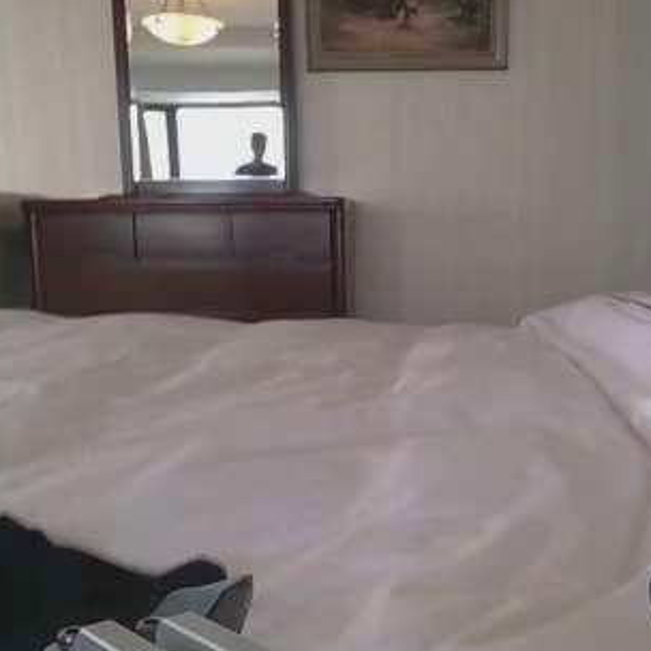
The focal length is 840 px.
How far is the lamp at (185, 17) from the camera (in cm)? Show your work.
Physical size ~ 22.5 cm
Edge pixels: (163, 0), (211, 37)
Apparent size = sqrt((211 - 163)**2 + (37 - 0)**2) = 61 px
Distance = focal length * physical size / apparent size = 840 * 22.5 / 61 = 309.8 cm
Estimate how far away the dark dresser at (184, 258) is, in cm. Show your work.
Physical size ~ 112.9 cm
Edge pixels: (35, 258), (347, 258)
Apparent size = 347 - 35 = 312 px
Distance = focal length * physical size / apparent size = 840 * 112.9 / 312 = 304.0 cm
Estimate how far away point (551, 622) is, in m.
0.398
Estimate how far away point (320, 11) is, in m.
3.260
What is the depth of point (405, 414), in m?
0.787
